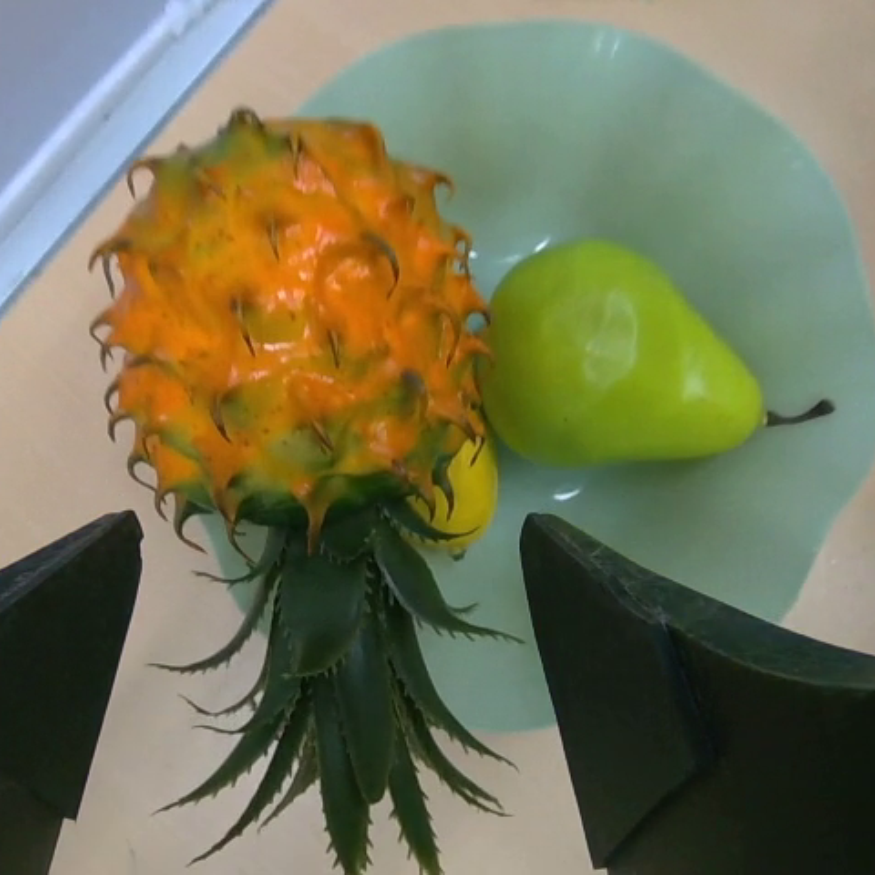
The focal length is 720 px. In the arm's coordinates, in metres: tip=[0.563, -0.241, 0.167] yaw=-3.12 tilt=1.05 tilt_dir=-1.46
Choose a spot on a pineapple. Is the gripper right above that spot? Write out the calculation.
Pineapple: at (288, 330)
Where the gripper would land: (351, 529)
Offset right in the image ≈ -0.007 m
Offset up in the image ≈ 0.040 m
Image right, in the arm's axes = (cos(yaw), sin(yaw)) = (cos(-3.12), sin(-3.12)) = (-1.000, -0.022)
Image up, in the arm's axes = (-sin(yaw), cos(yaw)) = (0.022, -1.000)
Move = offset right × image right + offset up × image up = -0.007 × (-1.000, -0.022) + 0.040 × (0.022, -1.000) = (0.008, -0.040) m
New position = tip + move = (0.563, -0.241) + (0.008, -0.040) = (0.571, -0.281) m
Distance to move = √(0.008² + (-0.040)²) = 0.041 m
Lined up (within 0.02 m)? 0.041 ≥ 0.02, so no
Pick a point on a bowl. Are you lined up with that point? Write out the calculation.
Bowl: at (680, 164)
Where the gripper would land: (351, 529)
Offset right in the image ≈ 0.103 m
Offset up in the image ≈ 0.121 m
Image right, in the arm's axes = (cos(yaw), sin(yaw)) = (cos(-3.12), sin(-3.12)) = (-1.000, -0.022)
Image up, in the arm's axes = (-sin(yaw), cos(yaw)) = (0.022, -1.000)
Move = offset right × image right + offset up × image up = 0.103 × (-1.000, -0.022) + 0.121 × (0.022, -1.000) = (-0.100, -0.123) m
New position = tip + move = (0.563, -0.241) + (-0.100, -0.123) = (0.463, -0.364) m
Distance to move = √((-0.100)² + (-0.123)²) = 0.159 m
Lined up (within 0.02 m)? 0.159 ≥ 0.02, so no
